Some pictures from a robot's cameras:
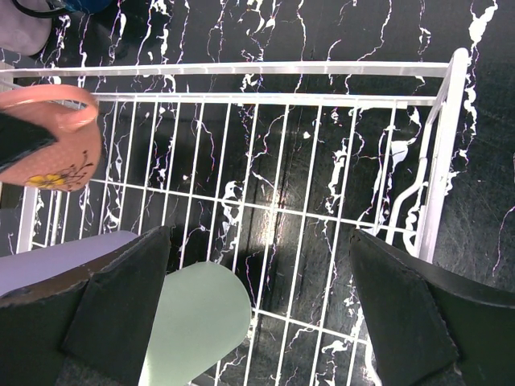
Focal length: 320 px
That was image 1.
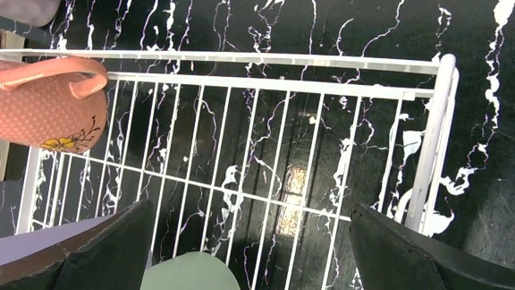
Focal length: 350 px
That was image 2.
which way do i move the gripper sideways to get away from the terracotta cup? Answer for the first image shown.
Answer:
right
